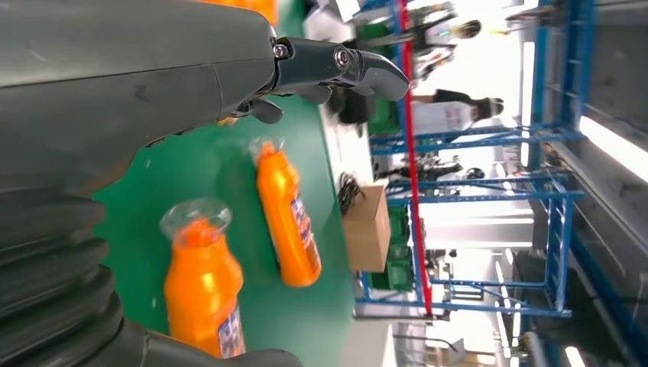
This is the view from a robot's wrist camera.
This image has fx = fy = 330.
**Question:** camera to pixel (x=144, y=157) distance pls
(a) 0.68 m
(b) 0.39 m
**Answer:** (b) 0.39 m

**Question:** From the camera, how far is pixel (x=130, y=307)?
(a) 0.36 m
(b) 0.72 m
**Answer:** (a) 0.36 m

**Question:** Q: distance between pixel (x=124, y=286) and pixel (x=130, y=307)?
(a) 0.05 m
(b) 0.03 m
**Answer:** (b) 0.03 m

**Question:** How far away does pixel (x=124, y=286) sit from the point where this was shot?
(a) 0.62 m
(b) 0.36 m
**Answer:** (b) 0.36 m

